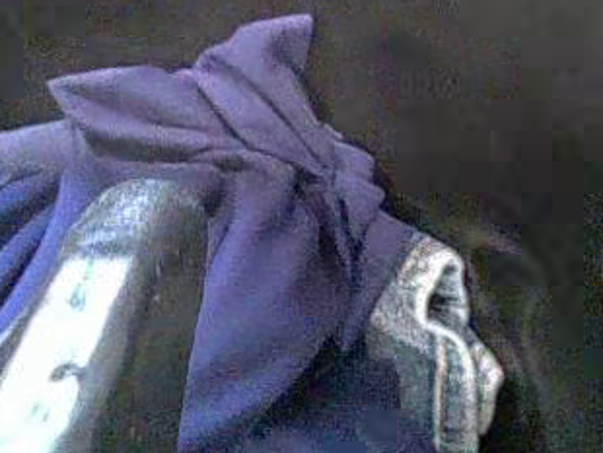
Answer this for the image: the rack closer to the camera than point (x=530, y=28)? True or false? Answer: not in frame
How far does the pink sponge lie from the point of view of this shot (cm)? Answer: can't see any pink sponge
